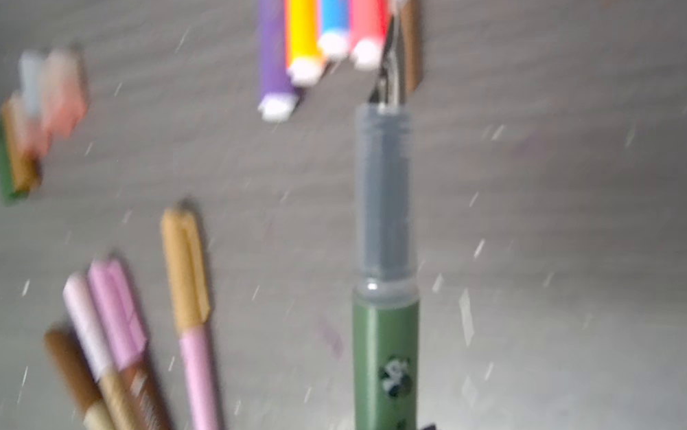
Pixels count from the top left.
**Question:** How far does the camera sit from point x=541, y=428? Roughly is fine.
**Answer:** 6 inches

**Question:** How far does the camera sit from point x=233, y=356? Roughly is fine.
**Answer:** 10 inches

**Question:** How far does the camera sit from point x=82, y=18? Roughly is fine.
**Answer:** 12 inches

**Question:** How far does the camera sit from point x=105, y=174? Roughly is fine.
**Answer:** 12 inches

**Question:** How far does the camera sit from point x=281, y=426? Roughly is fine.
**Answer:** 9 inches

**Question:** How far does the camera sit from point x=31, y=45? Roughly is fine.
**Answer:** 13 inches

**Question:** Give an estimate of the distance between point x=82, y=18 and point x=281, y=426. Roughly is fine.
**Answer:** 10 inches

